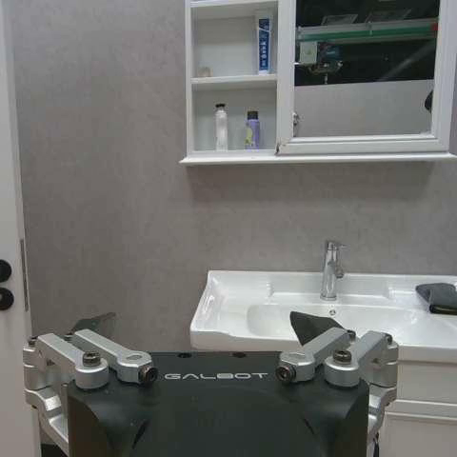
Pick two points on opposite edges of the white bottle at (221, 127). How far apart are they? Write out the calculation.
Real size ≈ 14.2 cm
Opposite edges: (221, 104), (221, 150)
Size in pixels = 150 - 104 = 46 px
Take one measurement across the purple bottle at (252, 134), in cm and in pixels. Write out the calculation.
Real size ≈ 11.5 cm
Opposite edges: (252, 110), (252, 149)
Size in pixels = 149 - 110 = 39 px
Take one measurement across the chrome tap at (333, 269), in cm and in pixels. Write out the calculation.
Real size ≈ 18.9 cm
Opposite edges: (330, 300), (336, 241)
Size in pixels = √((336 - 330)² + (300 - 241)²) = 59 px
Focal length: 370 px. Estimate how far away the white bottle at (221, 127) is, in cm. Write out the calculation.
Distance from the camera = focal length · real size / size in pixels = 370 · 14.2 / 46 = 114.2 cm
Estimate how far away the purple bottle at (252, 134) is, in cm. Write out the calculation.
Distance from the camera = focal length · real size / size in pixels = 370 · 11.5 / 39 = 109.1 cm
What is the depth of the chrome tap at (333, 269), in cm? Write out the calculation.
Distance from the camera = focal length · real size / size in pixels = 370 · 18.9 / 59 = 118.5 cm
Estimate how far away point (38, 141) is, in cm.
131.3
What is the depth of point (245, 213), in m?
1.242
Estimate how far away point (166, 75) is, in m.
1.216
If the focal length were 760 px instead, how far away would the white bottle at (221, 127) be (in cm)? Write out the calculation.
Distance from the camera = focal length · real size / size in pixels = 760 · 14.2 / 46 = 234.6 cm
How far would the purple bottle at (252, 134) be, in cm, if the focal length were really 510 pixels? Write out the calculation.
Distance from the camera = focal length · real size / size in pixels = 510 · 11.5 / 39 = 150.4 cm
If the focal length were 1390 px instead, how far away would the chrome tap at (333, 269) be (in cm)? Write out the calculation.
Distance from the camera = focal length · real size / size in pixels = 1390 · 18.9 / 59 = 445.3 cm
